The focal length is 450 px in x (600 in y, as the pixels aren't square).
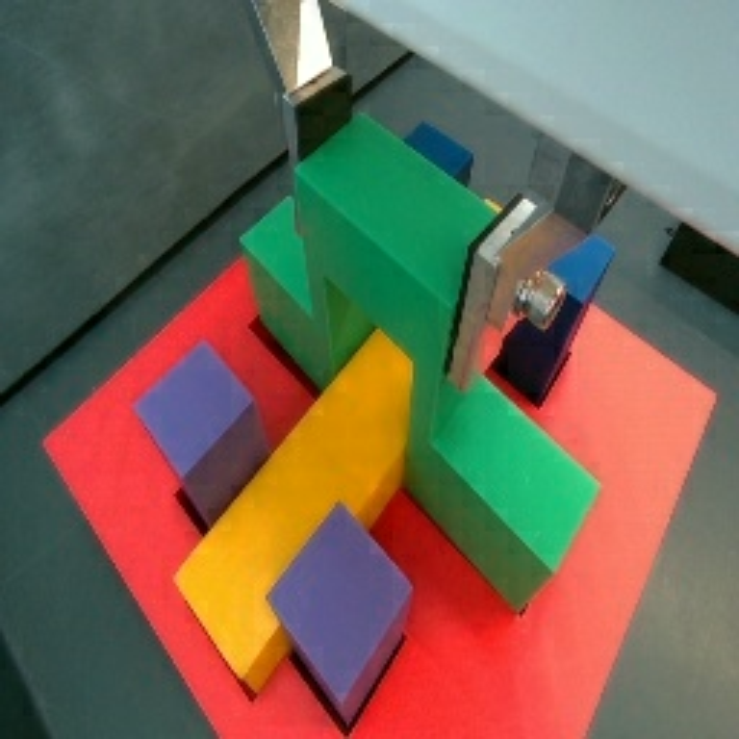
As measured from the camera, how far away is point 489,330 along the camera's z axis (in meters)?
0.112

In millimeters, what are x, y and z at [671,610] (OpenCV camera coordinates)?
(157, 90, 226)

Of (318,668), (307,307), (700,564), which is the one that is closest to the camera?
(318,668)

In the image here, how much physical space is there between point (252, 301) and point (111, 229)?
0.137 m

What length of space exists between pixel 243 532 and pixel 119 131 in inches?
10.01

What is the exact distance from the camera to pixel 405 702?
16.3 centimetres

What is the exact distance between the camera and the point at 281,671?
0.551 ft

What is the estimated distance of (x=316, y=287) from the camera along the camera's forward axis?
160 mm

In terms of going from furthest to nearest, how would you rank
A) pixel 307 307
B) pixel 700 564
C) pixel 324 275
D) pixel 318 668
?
pixel 700 564, pixel 307 307, pixel 324 275, pixel 318 668

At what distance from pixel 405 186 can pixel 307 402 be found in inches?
4.28

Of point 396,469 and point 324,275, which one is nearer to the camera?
point 324,275

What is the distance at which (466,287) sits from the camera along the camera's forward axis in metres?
0.108

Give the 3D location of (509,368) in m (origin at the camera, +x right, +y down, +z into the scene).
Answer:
(0.071, -0.002, 0.217)

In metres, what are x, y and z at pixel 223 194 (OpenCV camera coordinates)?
(-0.106, -0.103, 0.349)

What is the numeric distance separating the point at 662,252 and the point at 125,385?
0.366 m

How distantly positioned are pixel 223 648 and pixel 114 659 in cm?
11.2

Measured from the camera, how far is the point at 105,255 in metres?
0.306

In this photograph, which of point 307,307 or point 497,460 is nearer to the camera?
point 497,460

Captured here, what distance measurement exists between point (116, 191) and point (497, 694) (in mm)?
318

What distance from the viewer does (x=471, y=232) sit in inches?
4.78

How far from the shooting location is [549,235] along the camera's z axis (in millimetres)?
99

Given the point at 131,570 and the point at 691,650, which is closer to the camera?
the point at 131,570

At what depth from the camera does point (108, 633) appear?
22.4 cm
